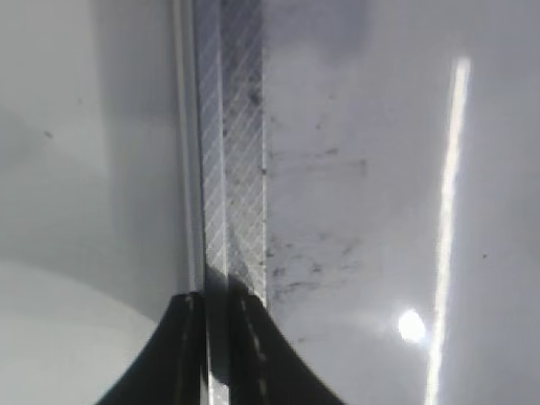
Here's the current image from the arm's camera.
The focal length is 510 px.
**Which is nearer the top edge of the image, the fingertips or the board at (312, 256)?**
the board at (312, 256)

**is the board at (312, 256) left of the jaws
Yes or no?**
no

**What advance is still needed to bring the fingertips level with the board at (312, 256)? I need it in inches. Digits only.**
0.3

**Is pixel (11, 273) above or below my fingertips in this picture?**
above

